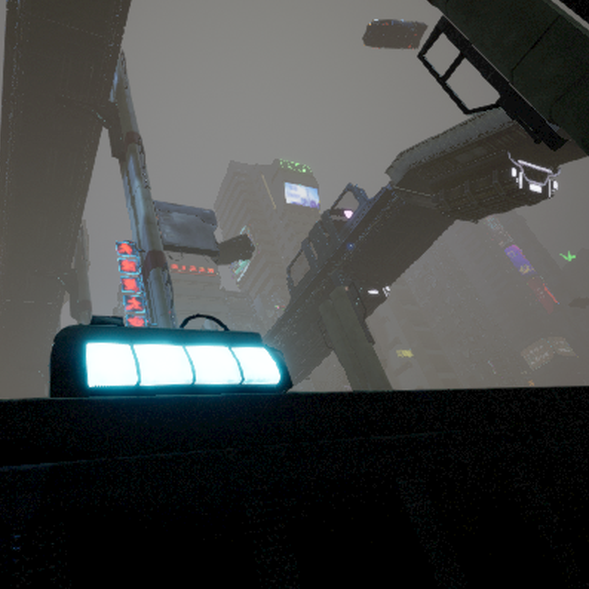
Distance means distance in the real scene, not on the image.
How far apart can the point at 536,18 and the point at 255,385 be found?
23.1 ft

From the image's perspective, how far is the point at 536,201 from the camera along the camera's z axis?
2347cm

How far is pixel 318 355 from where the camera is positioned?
3478 cm

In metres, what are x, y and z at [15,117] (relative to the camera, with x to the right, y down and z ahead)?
(-16.90, -10.65, 27.42)

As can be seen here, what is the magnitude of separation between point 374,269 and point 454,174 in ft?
25.9

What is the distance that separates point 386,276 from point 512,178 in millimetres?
10303

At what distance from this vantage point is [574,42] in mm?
6708

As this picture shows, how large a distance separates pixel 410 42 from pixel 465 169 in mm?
18789

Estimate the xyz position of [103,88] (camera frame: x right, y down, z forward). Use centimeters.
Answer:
(-1164, -1239, 2823)

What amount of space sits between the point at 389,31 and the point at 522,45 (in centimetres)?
3299

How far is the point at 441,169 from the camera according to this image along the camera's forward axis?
2428 centimetres

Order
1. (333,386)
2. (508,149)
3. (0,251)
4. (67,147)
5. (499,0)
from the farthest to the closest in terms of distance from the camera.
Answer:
(333,386) → (0,251) → (67,147) → (508,149) → (499,0)

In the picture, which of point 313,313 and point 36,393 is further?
point 36,393

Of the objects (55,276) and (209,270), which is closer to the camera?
(55,276)

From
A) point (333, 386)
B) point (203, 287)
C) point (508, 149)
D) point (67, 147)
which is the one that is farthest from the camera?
point (333, 386)

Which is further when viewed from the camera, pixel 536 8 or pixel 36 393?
pixel 36 393

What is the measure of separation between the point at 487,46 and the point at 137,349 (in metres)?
7.54

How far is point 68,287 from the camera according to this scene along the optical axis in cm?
3708

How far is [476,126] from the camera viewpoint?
2261 cm

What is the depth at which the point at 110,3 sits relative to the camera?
24.7 metres

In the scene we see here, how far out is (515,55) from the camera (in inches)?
289

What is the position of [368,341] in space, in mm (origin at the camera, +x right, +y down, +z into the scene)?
(3620, 2500, 24747)

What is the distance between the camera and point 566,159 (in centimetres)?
2367
